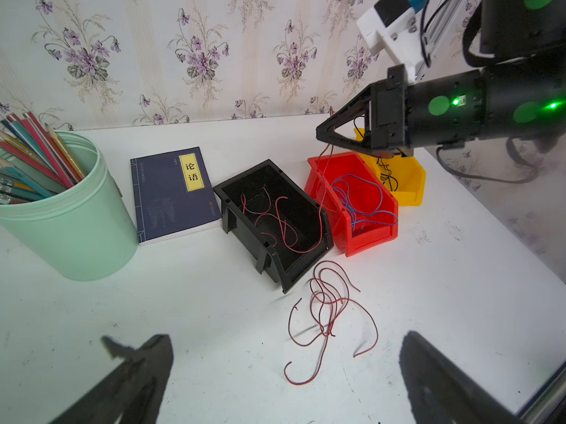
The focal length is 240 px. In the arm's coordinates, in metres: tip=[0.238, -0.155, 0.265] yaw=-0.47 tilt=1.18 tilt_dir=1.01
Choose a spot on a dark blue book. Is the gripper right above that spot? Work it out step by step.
Dark blue book: pixel (176, 206)
Spot straight below the gripper: (241, 397)
Offset right in the picture: about -0.142 m
Offset up in the picture: about 0.248 m
Picture right, in the arm's axes = (cos(yaw), sin(yaw)) = (cos(-0.47), sin(-0.47)) = (0.892, -0.453)
Picture up, in the arm's axes = (-sin(yaw), cos(yaw)) = (0.453, 0.892)
Move = offset right * picture right + offset up * picture up = -0.142 * (0.892, -0.453) + 0.248 * (0.453, 0.892) = (-0.014, 0.286) m
New position = tip + move = (0.238, -0.155) + (-0.014, 0.286) = (0.224, 0.131) m
Length of the move = sqrt((-0.014)^2 + 0.286^2) = 0.286 m
Lined up (within 0.02 m)? 0.286 >= 0.02, so no
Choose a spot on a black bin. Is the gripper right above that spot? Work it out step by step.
Black bin: pixel (275, 255)
Spot straight below the gripper: (241, 397)
Offset right in the picture: about 0.024 m
Offset up in the picture: about 0.141 m
Picture right, in the arm's axes = (cos(yaw), sin(yaw)) = (cos(-0.47), sin(-0.47)) = (0.892, -0.453)
Picture up, in the arm's axes = (-sin(yaw), cos(yaw)) = (0.453, 0.892)
Move = offset right * picture right + offset up * picture up = 0.024 * (0.892, -0.453) + 0.141 * (0.453, 0.892) = (0.085, 0.115) m
New position = tip + move = (0.238, -0.155) + (0.085, 0.115) = (0.323, -0.040) m
Length of the move = sqrt(0.085^2 + 0.115^2) = 0.143 m
Lined up (within 0.02 m)? 0.143 >= 0.02, so no
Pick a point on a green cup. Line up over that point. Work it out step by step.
Green cup: pixel (75, 227)
Spot straight below the gripper: (241, 397)
Offset right in the picture: about -0.200 m
Offset up in the picture: about 0.128 m
Picture right, in the arm's axes = (cos(yaw), sin(yaw)) = (cos(-0.47), sin(-0.47)) = (0.892, -0.453)
Picture up, in the arm's axes = (-sin(yaw), cos(yaw)) = (0.453, 0.892)
Move = offset right * picture right + offset up * picture up = -0.200 * (0.892, -0.453) + 0.128 * (0.453, 0.892) = (-0.120, 0.205) m
New position = tip + move = (0.238, -0.155) + (-0.120, 0.205) = (0.118, 0.050) m
Length of the move = sqrt((-0.120)^2 + 0.205^2) = 0.238 m
Lined up before the move (within 0.02 m)? 0.238 >= 0.02, so no
